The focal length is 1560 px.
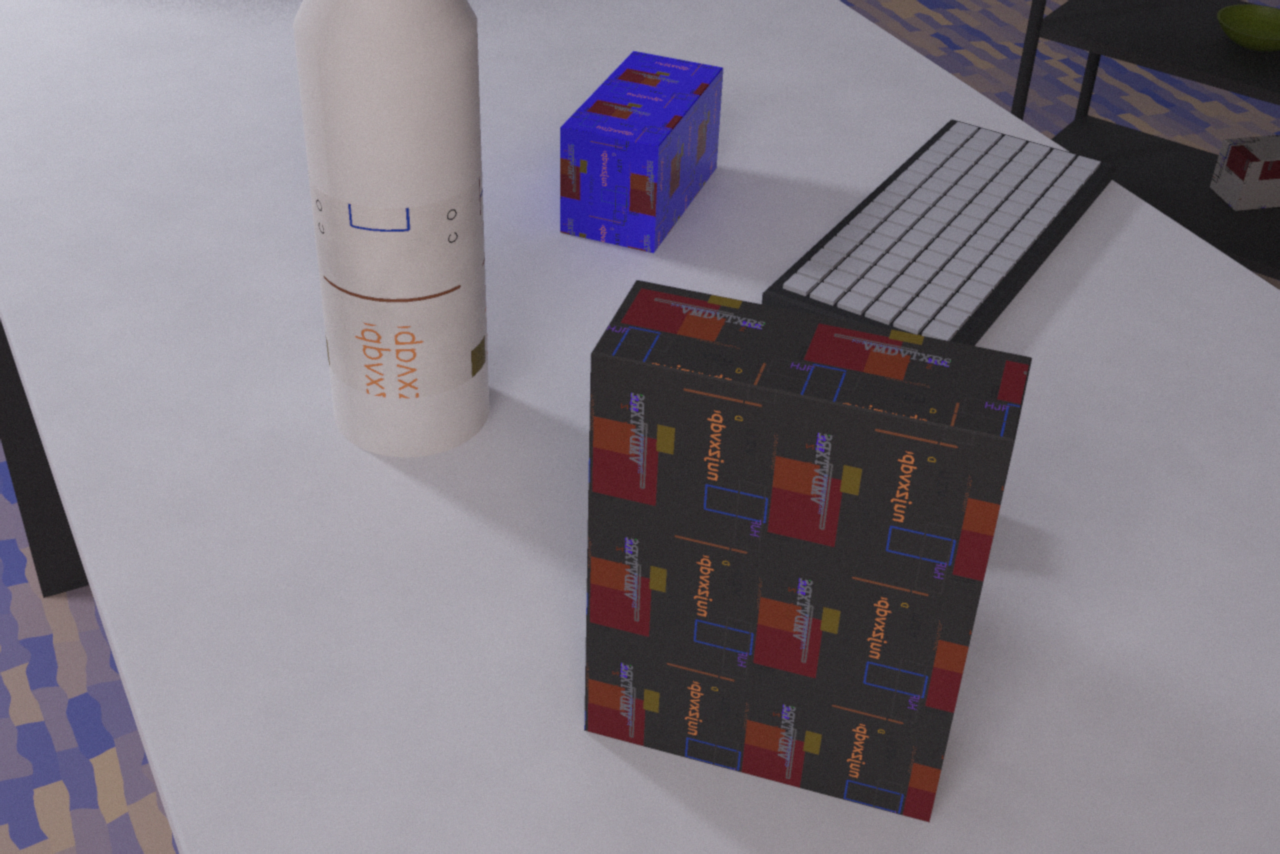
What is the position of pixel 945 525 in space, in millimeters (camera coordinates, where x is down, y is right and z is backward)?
(36, 112, -575)

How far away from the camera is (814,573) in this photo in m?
0.608

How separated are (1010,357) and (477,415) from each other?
36.7 centimetres

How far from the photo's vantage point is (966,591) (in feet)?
1.936

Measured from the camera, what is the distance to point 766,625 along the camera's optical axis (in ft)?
2.073

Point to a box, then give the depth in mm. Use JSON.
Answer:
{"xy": [639, 150], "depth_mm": 1000}

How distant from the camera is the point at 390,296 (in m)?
0.796

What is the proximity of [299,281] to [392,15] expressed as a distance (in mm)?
316

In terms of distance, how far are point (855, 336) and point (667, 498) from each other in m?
0.096

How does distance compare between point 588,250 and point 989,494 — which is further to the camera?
point 588,250

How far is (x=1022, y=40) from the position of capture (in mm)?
3213

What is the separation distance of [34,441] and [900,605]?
4.364 feet

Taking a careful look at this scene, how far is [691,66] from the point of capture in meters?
1.091

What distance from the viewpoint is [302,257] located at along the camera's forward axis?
102.3 cm

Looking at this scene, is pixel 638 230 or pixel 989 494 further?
pixel 638 230

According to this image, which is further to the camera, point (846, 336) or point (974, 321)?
point (974, 321)

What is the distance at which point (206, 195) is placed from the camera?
108.4cm

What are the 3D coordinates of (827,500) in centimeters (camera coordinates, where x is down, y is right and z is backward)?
(2.8, 7.0, -58.6)
